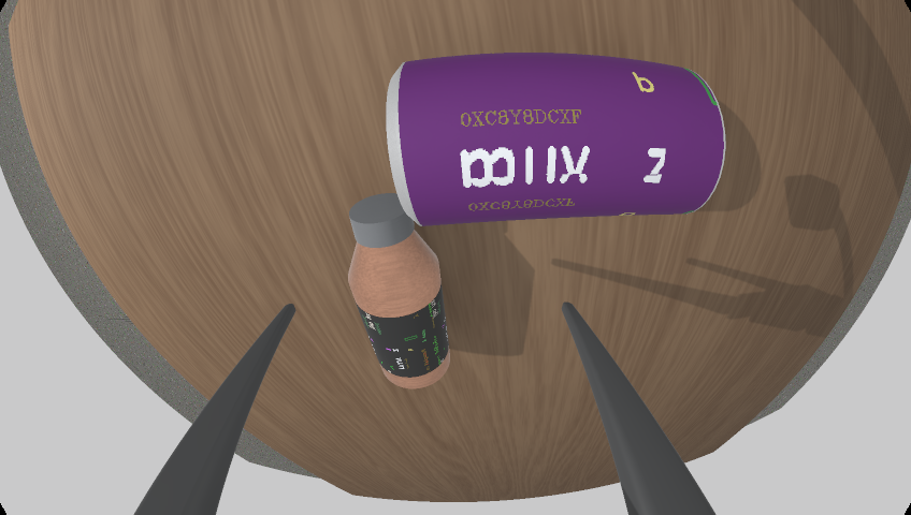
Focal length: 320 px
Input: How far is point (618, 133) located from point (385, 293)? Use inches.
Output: 5 inches
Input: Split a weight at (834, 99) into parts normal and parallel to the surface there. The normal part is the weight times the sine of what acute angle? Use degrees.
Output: 90°
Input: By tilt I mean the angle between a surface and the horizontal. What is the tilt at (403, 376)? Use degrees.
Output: 7°
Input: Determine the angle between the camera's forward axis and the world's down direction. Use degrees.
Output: 37°
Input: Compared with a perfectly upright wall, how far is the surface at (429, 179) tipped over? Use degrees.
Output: 87°
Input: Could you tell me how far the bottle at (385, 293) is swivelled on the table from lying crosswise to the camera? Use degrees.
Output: 87°
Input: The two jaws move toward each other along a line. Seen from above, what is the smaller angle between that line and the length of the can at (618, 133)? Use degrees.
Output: 5°
